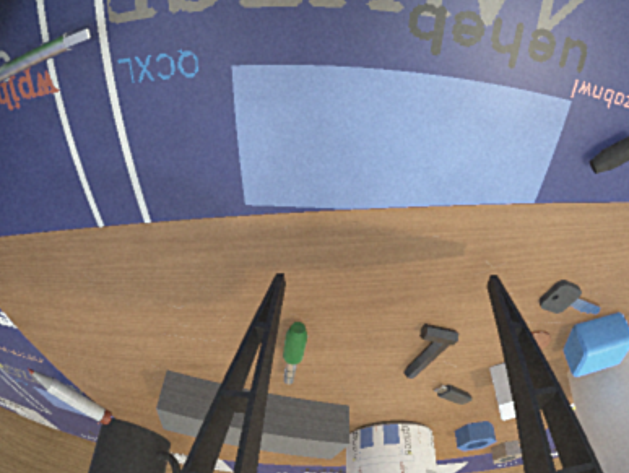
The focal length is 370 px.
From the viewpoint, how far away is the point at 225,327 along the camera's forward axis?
18.4 cm

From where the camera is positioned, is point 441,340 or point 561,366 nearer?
point 441,340

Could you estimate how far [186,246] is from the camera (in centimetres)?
14.7

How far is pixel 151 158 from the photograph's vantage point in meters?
0.121

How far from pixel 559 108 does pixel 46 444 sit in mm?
922

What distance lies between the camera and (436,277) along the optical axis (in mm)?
149

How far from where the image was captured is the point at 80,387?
0.280 meters

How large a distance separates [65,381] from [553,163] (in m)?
0.399

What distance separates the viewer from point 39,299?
0.619 feet

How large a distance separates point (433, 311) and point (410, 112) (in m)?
0.099

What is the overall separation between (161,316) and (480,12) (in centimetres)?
19.3

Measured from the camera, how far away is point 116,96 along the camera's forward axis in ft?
0.346

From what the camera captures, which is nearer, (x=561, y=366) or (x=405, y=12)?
(x=405, y=12)

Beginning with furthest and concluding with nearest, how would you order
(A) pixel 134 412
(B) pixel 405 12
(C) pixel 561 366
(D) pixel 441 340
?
1. (A) pixel 134 412
2. (C) pixel 561 366
3. (D) pixel 441 340
4. (B) pixel 405 12

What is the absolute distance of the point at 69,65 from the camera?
3.84 inches

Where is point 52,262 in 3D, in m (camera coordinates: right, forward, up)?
(-0.141, 0.163, -0.013)

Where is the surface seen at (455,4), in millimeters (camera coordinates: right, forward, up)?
(37, 81, 64)
